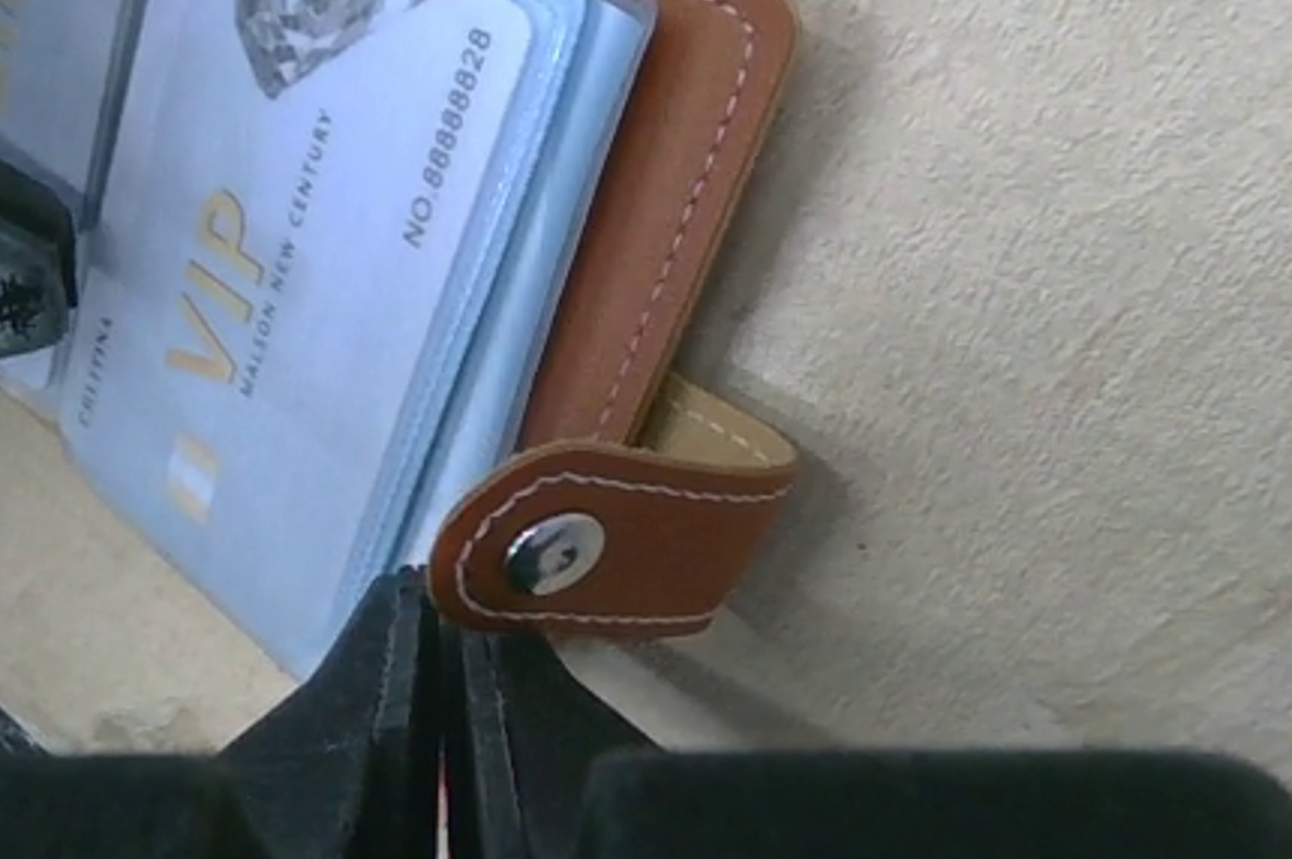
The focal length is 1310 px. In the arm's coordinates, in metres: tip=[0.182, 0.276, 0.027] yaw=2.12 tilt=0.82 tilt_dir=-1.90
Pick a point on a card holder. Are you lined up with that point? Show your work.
Card holder: at (593, 542)
Spot straight below the gripper: (446, 549)
Gap right in the picture ≈ 0.029 m
Gap up in the picture ≈ 0.014 m
Picture right, in the arm's axes = (cos(yaw), sin(yaw)) = (cos(2.12), sin(2.12)) = (-0.522, 0.853)
Picture up, in the arm's axes = (-sin(yaw), cos(yaw)) = (-0.853, -0.522)
Move = gap right × picture right + gap up × picture up = 0.029 × (-0.522, 0.853) + 0.014 × (-0.853, -0.522) = (-0.027, 0.017) m
Goal = tip + move = (0.182, 0.276) + (-0.027, 0.017) = (0.155, 0.293) m
Distance to move = √((-0.027)² + 0.017²) = 0.032 m
Lined up (within 0.02 m)? 0.032 ≥ 0.02, so no
